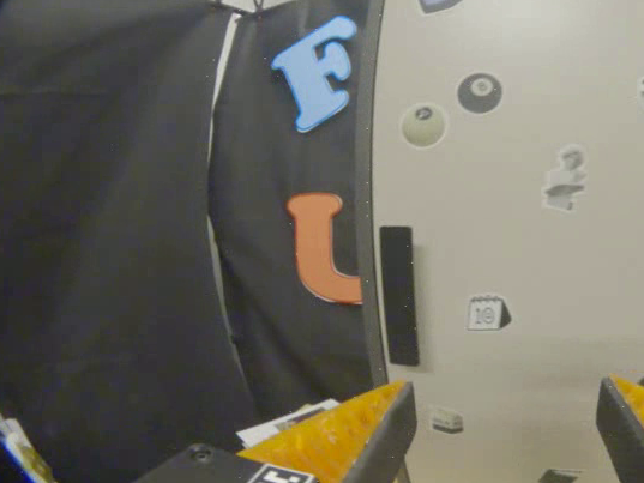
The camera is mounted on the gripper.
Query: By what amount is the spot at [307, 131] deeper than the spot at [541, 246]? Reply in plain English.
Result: Looks like 72.1 cm.
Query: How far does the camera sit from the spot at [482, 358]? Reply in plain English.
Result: It's about 40.5 cm away.
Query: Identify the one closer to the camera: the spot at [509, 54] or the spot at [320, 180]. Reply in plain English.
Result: The closer one is the spot at [509, 54].
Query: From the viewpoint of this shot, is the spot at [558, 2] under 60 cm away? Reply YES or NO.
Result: YES
